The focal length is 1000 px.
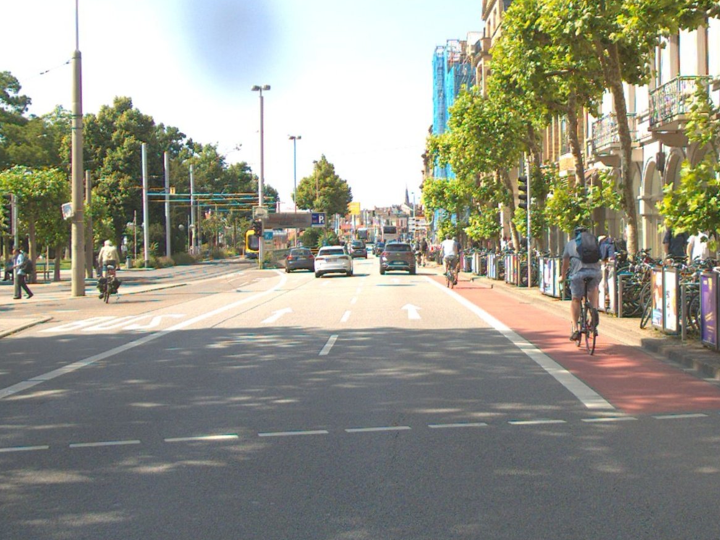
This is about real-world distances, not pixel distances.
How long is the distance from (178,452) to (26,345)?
1053cm

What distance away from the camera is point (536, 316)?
66.2 ft

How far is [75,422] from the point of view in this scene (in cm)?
856

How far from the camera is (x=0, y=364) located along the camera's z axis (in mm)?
13626

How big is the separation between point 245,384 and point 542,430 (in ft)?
12.7

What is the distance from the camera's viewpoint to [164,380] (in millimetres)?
11320

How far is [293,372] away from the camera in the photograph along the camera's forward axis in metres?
11.7

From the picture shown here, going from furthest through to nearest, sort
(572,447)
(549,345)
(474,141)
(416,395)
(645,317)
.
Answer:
(474,141)
(645,317)
(549,345)
(416,395)
(572,447)

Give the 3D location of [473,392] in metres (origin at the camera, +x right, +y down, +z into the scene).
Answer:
(1.15, 1.18, 10.09)

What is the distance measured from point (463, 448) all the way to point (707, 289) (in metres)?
6.92

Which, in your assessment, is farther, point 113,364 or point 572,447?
point 113,364

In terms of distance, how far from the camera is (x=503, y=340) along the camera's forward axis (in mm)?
14853

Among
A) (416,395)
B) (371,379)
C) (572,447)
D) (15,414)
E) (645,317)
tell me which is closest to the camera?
(572,447)

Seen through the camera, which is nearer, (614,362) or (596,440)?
(596,440)

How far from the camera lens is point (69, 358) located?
14.3 meters

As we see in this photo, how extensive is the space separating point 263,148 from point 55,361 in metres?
60.3

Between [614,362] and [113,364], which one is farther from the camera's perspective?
[113,364]

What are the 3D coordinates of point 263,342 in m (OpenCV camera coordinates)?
(-1.47, 1.06, 15.51)

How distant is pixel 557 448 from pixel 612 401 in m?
2.36

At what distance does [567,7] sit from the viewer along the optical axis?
58.2 ft

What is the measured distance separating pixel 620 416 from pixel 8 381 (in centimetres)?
703

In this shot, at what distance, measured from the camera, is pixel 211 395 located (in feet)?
33.3

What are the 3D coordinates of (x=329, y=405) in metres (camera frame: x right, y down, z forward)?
(-0.27, 1.18, 9.23)
